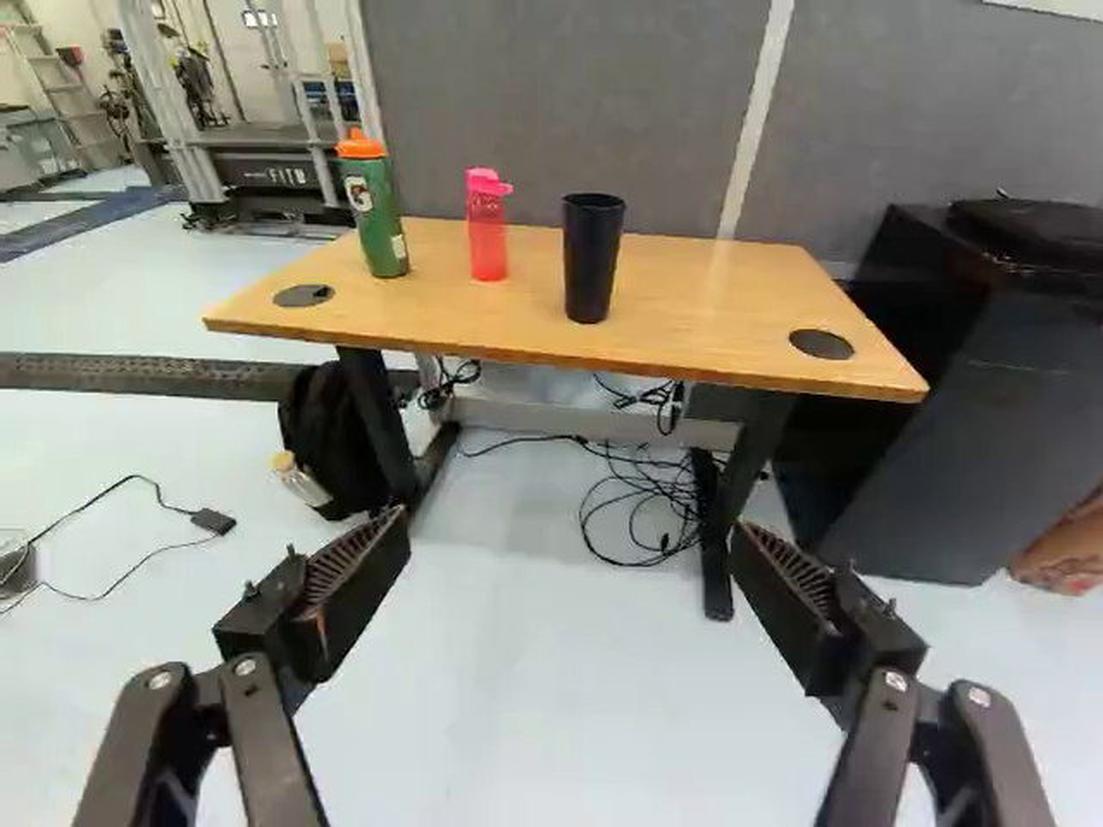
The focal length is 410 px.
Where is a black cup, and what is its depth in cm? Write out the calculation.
Pixel: (590, 259)
Edges: (564, 258), (616, 258)
Apparent size = 616 - 564 = 52 px
Actual size ≈ 7.3 cm
Distance = focal length × actual size / apparent size = 410 × 7.3 / 52 = 57.6 cm
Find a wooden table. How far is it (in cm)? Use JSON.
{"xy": [724, 333], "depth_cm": 64.5}
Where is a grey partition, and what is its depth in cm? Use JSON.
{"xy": [552, 104], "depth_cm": 90.9}
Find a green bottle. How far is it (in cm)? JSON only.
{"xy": [374, 211], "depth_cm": 68.7}
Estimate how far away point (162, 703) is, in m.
0.09
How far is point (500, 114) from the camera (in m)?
0.93
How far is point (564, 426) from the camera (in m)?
1.44
